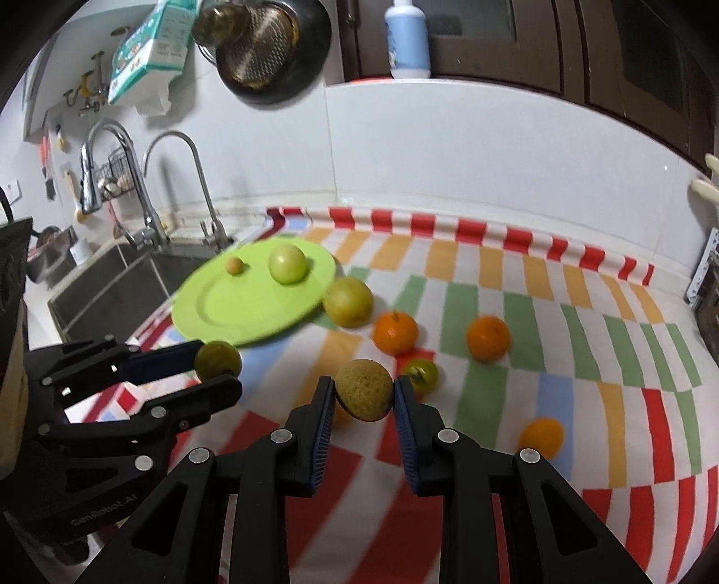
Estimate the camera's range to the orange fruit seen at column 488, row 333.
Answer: Approximately 8.5 in
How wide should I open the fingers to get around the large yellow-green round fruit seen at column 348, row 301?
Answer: Approximately 1.9 in
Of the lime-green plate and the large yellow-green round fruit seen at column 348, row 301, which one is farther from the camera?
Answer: The lime-green plate
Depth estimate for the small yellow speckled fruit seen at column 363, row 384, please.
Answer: Approximately 4.3 in
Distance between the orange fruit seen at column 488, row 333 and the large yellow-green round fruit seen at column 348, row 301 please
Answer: Approximately 5.0 in
